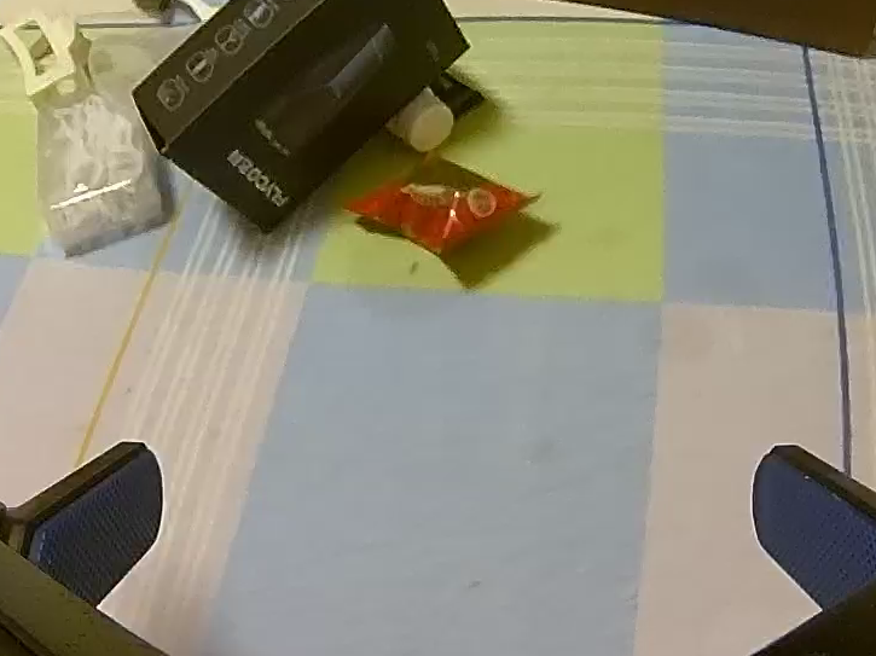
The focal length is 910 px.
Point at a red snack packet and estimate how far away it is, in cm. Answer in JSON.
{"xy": [444, 203], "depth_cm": 36.8}
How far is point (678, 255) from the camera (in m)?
0.370
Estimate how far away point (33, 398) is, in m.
0.357
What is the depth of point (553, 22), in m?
0.466
